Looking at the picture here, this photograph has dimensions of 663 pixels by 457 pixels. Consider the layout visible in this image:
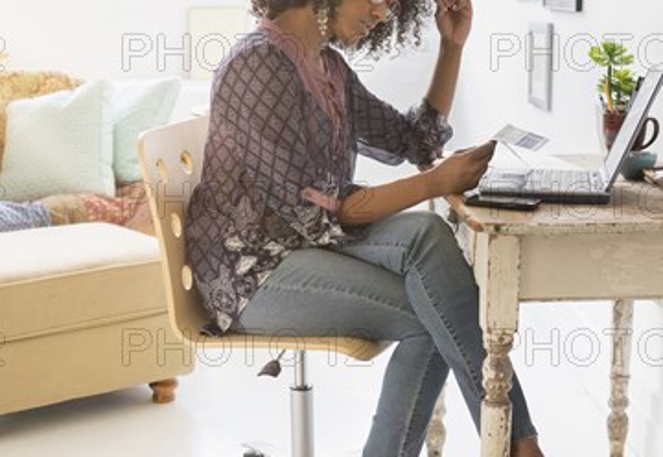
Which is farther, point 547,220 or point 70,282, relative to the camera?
point 70,282

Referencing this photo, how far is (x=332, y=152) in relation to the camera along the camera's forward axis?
2.50 m

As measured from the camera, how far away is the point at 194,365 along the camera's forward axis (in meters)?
3.58

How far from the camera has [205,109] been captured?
2.86 metres

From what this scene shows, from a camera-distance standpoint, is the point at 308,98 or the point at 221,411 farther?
the point at 221,411

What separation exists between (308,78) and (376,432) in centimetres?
69

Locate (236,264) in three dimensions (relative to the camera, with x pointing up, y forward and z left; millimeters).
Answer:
(-68, 2417, 181)

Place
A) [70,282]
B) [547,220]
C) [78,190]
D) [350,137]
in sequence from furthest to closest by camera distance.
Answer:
[78,190], [70,282], [350,137], [547,220]

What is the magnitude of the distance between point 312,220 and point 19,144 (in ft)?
6.67

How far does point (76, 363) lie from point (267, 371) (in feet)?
2.60

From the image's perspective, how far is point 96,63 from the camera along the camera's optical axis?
6.52 metres

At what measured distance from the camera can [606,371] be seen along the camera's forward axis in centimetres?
345

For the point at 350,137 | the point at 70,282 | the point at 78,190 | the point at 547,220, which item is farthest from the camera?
the point at 78,190

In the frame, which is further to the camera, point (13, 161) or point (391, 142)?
point (13, 161)

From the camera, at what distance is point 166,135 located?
2.51 m

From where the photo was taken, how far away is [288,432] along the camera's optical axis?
10.9 ft

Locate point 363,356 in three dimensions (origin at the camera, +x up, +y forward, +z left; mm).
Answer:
(-243, 2416, -61)

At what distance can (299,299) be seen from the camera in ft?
7.81

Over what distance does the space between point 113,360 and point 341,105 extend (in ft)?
3.91

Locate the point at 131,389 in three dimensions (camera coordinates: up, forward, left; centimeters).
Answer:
(-47, 367, 58)

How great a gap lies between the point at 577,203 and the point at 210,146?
2.31ft

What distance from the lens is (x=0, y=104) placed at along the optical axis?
4.26 m

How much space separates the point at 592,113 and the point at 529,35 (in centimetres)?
82
